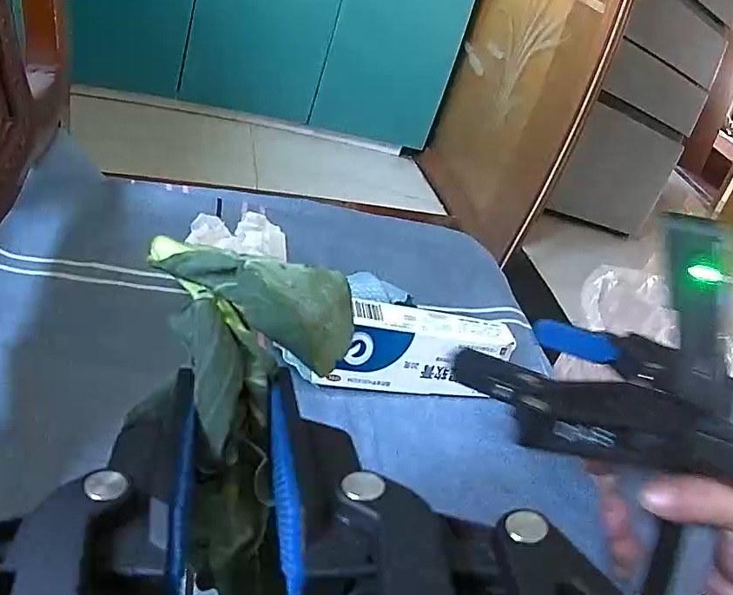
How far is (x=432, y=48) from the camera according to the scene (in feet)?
5.092

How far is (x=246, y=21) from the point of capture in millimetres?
1357

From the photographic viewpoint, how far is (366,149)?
1736 millimetres

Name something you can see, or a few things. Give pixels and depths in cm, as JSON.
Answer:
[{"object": "leaf", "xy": [241, 337], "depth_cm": 11.5}]

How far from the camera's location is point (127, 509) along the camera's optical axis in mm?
69

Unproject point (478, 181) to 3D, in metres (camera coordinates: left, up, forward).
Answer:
(-0.333, 0.323, 1.494)

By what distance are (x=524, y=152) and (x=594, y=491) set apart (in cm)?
111.7

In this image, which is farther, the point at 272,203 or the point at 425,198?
the point at 425,198

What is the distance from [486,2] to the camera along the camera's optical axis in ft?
4.823

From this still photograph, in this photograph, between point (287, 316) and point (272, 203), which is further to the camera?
point (272, 203)

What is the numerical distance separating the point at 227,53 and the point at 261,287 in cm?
151.5

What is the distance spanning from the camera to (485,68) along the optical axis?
1.480 m

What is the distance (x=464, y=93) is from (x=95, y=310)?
152.9 centimetres

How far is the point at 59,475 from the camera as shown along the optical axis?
0.685 feet

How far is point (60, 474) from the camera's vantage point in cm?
21.0

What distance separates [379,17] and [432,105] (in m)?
0.353

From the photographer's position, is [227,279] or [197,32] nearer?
[227,279]

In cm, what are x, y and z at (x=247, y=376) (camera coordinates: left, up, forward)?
(2.5, -1.7, 11.0)
